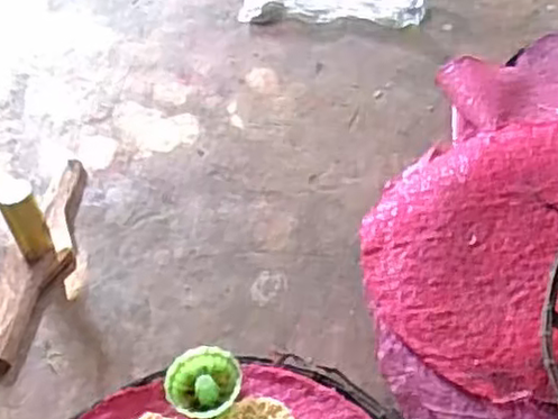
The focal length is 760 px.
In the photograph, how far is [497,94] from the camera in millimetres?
899

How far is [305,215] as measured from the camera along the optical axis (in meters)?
0.844

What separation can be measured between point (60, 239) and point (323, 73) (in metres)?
0.406

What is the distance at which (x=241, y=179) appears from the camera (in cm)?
89.1

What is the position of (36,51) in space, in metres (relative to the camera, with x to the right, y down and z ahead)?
(-0.340, -0.223, 1.112)

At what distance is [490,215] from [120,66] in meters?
0.570

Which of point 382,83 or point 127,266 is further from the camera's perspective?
point 382,83

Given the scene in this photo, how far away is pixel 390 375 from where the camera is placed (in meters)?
0.675

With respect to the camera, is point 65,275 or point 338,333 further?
point 65,275

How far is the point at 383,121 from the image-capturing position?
94.4cm

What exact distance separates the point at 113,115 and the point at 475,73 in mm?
458

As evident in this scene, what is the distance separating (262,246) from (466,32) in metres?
0.471

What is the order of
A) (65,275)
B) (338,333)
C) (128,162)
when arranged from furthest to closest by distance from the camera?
(128,162), (65,275), (338,333)

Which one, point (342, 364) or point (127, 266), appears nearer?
point (342, 364)

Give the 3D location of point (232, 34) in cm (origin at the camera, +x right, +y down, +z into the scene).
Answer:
(-6.4, -24.8, 109.2)

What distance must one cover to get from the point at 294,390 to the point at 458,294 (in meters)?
0.177

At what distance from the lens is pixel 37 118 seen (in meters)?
1.008

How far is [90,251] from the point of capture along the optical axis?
0.840m

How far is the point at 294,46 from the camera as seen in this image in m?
1.065

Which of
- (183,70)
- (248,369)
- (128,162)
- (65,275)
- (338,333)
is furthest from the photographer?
(183,70)

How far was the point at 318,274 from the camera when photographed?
30.88 inches

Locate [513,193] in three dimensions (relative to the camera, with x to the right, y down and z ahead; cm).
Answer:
(23.9, -1.6, 76.1)

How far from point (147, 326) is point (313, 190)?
0.792 ft
